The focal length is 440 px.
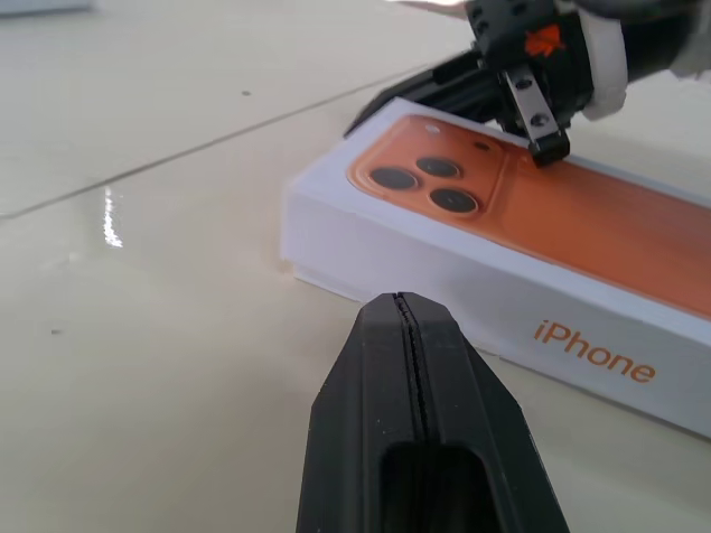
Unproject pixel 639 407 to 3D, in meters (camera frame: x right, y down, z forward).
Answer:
(0.080, 0.039, 0.122)

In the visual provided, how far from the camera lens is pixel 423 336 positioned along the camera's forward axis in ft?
0.238

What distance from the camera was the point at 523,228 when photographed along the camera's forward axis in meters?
0.126

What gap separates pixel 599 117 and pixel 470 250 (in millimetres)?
121

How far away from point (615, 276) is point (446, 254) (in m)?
0.046

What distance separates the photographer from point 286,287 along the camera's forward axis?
0.146 metres

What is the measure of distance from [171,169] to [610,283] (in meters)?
0.173

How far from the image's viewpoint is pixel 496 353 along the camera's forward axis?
129 mm

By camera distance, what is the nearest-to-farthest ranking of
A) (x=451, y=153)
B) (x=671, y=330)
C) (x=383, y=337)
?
(x=383, y=337), (x=671, y=330), (x=451, y=153)

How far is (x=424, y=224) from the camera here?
0.402 feet

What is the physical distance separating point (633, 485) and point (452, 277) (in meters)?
0.069

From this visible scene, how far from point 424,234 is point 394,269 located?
1.5 centimetres

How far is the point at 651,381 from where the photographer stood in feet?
0.377

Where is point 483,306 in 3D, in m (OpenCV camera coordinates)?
(0.035, 0.011, 0.120)

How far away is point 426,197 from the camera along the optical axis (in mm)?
133

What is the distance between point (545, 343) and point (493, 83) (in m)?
0.115

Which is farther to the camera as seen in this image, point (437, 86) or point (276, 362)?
point (437, 86)

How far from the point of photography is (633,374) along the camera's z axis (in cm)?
11.5

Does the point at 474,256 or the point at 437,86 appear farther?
the point at 437,86

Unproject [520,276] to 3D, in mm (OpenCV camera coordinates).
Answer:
(41, 2, 111)

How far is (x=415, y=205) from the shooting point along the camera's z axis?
0.129 m

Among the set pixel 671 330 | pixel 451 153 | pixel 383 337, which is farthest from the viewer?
pixel 451 153
